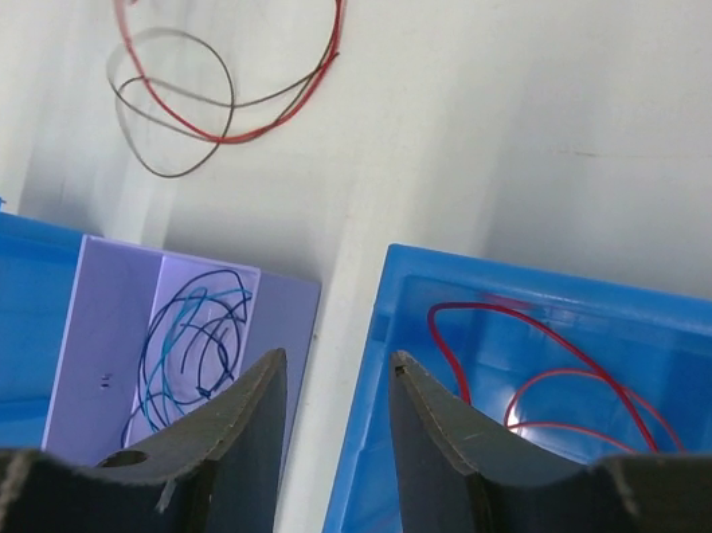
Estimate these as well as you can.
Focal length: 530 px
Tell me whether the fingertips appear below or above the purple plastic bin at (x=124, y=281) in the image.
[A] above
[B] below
B
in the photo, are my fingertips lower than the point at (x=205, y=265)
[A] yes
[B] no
A
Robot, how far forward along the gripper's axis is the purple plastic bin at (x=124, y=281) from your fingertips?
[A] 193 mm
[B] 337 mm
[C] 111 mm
A
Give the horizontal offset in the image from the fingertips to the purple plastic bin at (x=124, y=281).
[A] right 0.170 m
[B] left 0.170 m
B
